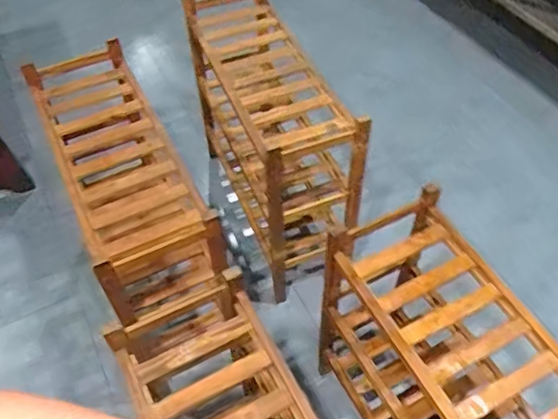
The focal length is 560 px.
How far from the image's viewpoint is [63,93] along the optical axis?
1.446 meters

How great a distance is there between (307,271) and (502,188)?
921mm

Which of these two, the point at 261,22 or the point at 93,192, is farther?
the point at 261,22

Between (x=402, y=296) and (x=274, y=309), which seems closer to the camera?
(x=402, y=296)

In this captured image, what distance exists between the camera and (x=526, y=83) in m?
2.486

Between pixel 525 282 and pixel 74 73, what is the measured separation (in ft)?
5.420

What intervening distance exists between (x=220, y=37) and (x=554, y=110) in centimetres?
152.5

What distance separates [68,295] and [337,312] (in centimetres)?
100.2

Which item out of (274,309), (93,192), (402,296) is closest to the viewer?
(402,296)

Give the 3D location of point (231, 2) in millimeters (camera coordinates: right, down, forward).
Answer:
(-153, -668, 1796)

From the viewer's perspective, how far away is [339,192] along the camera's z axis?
60.87 inches

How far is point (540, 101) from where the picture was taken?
2423mm

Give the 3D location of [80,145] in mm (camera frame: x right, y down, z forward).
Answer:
(-511, -165, 1454)

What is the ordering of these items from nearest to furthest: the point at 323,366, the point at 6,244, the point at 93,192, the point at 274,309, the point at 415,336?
the point at 415,336, the point at 93,192, the point at 323,366, the point at 274,309, the point at 6,244

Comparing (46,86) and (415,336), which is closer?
(415,336)

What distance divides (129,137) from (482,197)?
1.414m

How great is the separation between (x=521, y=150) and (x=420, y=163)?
0.425 metres

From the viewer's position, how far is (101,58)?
1.526m

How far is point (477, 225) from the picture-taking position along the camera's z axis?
2.154 meters

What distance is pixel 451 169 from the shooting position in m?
2.326

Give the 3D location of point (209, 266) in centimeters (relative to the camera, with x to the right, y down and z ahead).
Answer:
(-17.7, 14.6, 143.6)

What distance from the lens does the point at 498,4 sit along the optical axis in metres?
2.510

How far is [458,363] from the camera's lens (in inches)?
39.79
